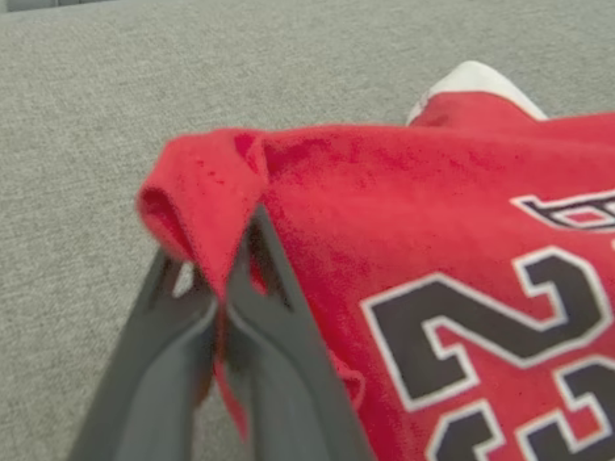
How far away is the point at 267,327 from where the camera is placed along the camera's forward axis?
7.8 centimetres

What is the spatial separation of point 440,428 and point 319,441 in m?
0.043

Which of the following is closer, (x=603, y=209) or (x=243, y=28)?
(x=603, y=209)

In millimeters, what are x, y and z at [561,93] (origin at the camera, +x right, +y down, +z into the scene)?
(98, -54, 265)

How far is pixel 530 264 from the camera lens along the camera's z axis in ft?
0.337

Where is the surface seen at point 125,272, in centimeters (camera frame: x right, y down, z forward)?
(-4.6, 1.1, 15.9)

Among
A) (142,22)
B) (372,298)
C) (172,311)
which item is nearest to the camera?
(172,311)

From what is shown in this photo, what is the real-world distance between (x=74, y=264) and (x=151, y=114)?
70mm

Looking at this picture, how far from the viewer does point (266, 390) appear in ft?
0.237

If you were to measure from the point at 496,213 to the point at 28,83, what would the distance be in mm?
171

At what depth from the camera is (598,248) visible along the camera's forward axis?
4.16 inches

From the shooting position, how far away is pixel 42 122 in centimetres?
19.5

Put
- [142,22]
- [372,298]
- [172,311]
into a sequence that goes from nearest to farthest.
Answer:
[172,311] < [372,298] < [142,22]

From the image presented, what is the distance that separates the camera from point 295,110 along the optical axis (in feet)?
0.727

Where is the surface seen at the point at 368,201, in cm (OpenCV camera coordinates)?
(1.0, -0.5, 10.8)

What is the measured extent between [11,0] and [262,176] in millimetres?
515

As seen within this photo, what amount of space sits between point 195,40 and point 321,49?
5.2cm

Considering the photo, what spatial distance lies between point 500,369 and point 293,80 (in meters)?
0.158

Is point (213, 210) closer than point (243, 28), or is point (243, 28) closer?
point (213, 210)

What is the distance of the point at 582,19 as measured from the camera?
32.9cm

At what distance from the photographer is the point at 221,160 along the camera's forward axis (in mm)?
96

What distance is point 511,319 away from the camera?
102 mm
